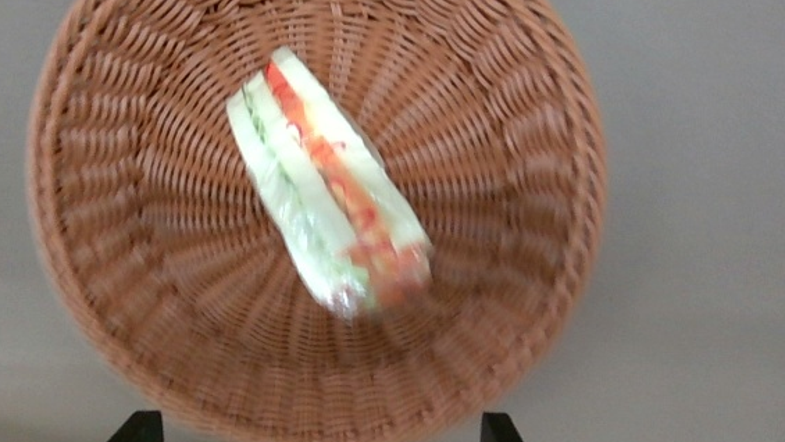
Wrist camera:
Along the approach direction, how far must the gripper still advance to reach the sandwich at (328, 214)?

0.059 m along the approach axis.

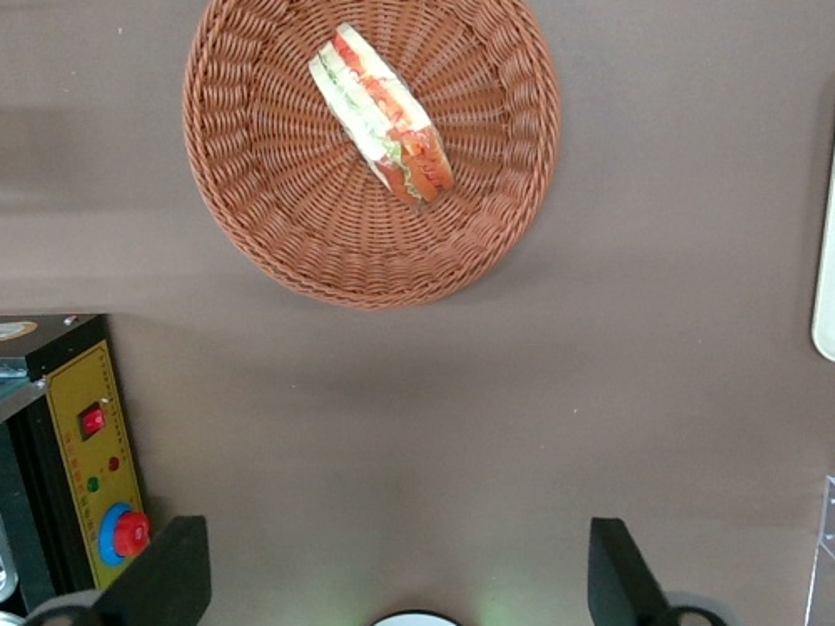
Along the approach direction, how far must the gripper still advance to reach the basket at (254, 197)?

0.409 m along the approach axis.

